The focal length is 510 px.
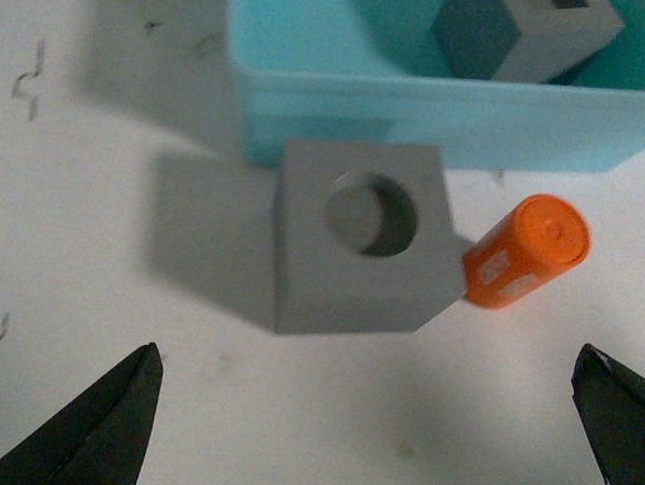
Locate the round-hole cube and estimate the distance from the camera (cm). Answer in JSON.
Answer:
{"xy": [360, 237], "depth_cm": 27.0}

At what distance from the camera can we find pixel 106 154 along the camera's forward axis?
13.51 inches

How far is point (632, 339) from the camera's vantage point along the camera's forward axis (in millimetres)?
356

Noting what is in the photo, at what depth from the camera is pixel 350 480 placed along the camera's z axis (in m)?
0.285

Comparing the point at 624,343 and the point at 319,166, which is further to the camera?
the point at 624,343

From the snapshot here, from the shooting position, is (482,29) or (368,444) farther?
(482,29)

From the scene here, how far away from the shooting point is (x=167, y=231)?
328 mm

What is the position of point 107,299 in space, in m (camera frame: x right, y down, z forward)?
(-0.130, 0.035, 0.304)

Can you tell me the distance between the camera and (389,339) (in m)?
0.324

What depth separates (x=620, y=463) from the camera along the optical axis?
8.8 cm

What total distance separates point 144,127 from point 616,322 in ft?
1.181

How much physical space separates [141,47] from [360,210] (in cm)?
23.3

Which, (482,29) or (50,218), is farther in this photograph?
(482,29)

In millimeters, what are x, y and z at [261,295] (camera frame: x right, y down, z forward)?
(-39, 34, 321)

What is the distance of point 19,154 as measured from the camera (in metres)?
0.332

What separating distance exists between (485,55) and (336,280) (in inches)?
9.16

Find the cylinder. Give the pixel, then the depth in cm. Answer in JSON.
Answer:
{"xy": [524, 250], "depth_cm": 27.5}

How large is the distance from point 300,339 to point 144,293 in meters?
0.100

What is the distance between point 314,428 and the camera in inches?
11.56
